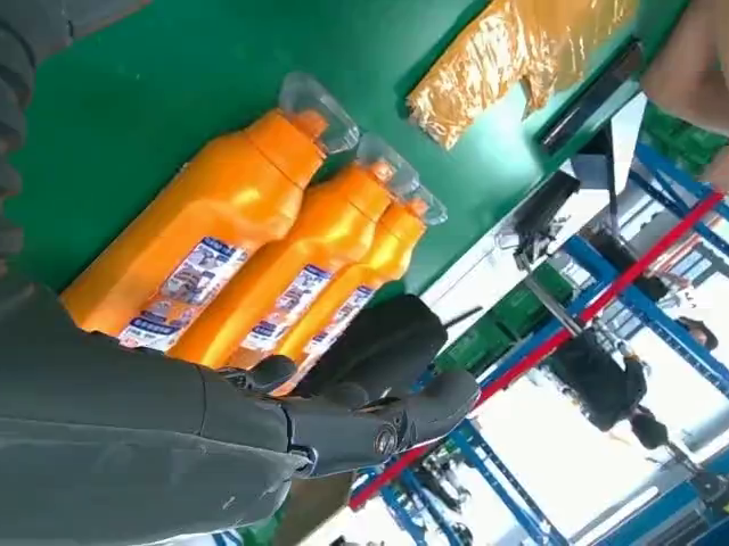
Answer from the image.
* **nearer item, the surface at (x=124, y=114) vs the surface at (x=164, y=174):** The surface at (x=124, y=114).
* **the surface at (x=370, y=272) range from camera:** 48.8 centimetres.
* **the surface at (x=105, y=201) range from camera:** 30.2 centimetres.
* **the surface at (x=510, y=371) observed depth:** 258.6 centimetres.
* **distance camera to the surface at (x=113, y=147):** 27.8 centimetres.
